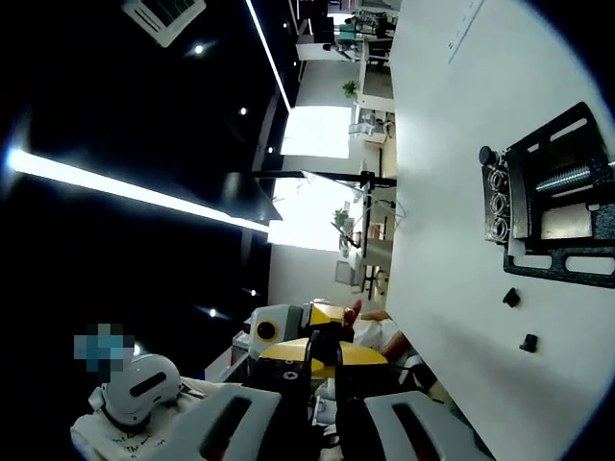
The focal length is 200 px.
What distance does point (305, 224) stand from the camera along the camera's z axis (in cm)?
462.0

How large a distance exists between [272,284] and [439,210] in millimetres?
4861

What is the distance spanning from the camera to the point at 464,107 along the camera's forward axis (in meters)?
0.21

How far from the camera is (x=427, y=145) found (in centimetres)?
39.7

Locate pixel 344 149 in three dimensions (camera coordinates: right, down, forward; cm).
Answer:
(64.7, -227.8, 451.4)

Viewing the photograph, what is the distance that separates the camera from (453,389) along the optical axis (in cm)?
18.3

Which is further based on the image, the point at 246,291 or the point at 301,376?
the point at 246,291

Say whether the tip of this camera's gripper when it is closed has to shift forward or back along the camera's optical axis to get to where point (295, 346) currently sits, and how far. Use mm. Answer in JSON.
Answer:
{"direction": "back", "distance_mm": 30}

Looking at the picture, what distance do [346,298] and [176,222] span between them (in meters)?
3.74

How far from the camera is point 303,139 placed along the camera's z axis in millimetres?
4574

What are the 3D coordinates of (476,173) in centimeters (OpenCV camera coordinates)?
(23.0, -10.2, 21.7)

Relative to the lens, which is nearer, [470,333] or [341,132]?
[470,333]

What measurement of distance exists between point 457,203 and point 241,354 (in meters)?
2.79

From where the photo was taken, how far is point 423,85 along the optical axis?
0.36 metres

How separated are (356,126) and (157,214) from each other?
413.6cm

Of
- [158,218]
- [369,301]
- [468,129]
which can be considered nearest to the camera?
[468,129]

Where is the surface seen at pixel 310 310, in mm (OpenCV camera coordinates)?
(-8, 80, 233)

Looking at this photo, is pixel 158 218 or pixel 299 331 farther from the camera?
pixel 158 218

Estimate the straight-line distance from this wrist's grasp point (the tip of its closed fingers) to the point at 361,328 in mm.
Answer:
906

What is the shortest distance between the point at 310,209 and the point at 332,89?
3.40m

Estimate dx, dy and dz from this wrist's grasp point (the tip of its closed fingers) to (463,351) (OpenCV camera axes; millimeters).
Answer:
(196, 85, 71)

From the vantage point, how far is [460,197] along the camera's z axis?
0.27 metres

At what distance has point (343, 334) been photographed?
0.796ft

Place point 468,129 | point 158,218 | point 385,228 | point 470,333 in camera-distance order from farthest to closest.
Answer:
1. point 385,228
2. point 158,218
3. point 468,129
4. point 470,333

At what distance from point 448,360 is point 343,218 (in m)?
3.23

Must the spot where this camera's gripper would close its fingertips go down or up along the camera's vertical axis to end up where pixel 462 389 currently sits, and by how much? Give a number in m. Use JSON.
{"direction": "down", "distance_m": 0.131}

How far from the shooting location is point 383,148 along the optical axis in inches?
175.62
